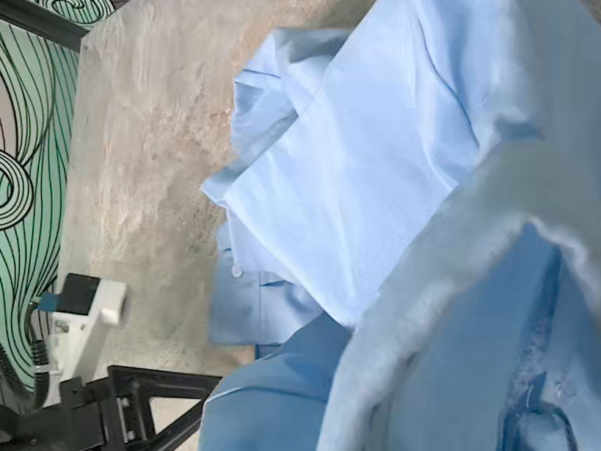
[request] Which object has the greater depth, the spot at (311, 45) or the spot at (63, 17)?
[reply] the spot at (63, 17)
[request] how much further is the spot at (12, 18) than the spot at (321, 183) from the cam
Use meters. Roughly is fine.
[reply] 0.53 m
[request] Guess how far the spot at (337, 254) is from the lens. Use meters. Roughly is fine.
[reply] 0.27 m
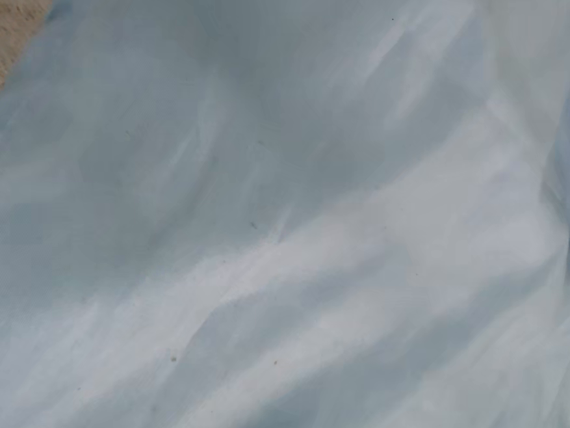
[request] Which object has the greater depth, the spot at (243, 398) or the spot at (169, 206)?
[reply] the spot at (243, 398)
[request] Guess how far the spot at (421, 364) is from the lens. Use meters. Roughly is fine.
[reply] 0.26 m
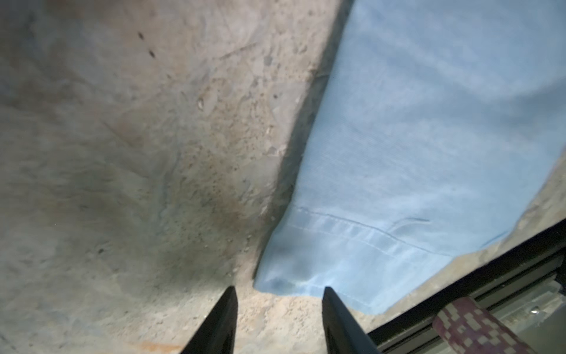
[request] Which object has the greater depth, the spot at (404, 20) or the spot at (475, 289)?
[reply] the spot at (475, 289)
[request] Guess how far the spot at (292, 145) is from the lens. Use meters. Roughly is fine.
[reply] 0.08 m
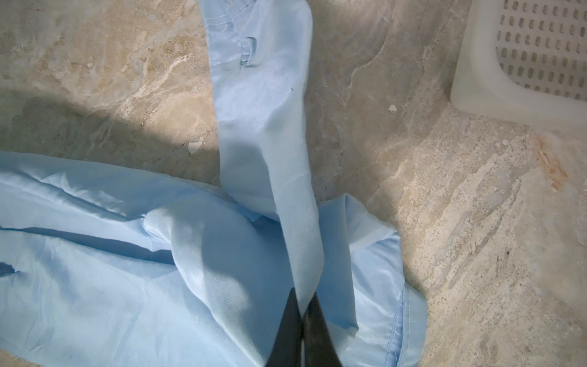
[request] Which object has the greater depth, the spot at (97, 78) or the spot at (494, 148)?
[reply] the spot at (97, 78)
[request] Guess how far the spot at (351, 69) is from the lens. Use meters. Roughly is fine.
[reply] 0.24 m
